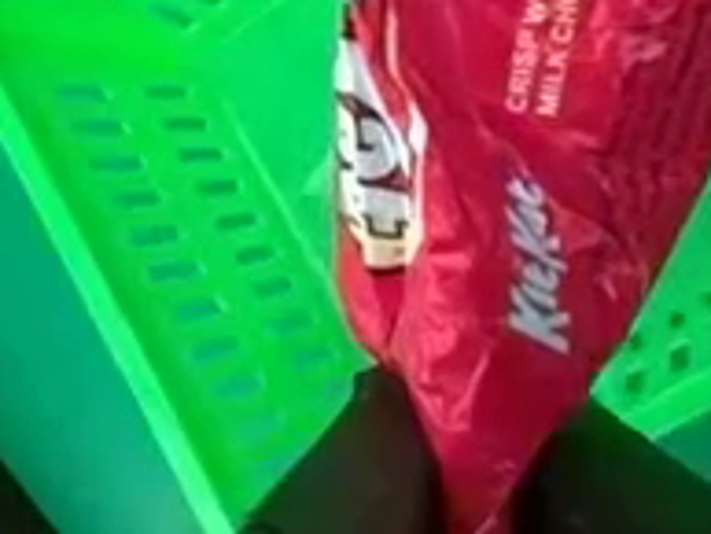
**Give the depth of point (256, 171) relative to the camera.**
23 cm

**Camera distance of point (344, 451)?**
9 cm

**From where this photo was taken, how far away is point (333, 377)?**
21 cm

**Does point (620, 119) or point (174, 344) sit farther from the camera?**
Point (174, 344)

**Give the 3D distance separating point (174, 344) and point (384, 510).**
11 cm

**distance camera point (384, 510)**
8 cm

